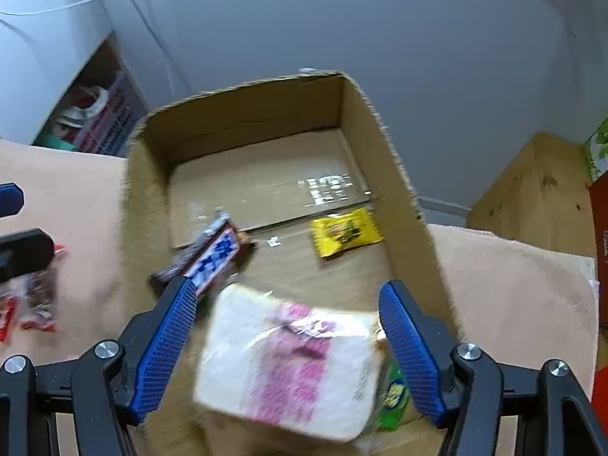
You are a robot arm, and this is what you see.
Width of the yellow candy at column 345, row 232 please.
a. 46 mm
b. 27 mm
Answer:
b
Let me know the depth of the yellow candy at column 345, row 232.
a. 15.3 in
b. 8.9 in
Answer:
b
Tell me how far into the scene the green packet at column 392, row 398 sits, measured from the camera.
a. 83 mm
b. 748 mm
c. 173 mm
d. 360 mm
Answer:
c
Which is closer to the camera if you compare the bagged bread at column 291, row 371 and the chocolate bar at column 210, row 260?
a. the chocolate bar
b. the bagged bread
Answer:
b
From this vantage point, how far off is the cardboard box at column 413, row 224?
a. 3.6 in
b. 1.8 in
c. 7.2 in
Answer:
c
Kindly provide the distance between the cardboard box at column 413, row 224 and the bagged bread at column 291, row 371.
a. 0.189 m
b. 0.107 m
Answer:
b
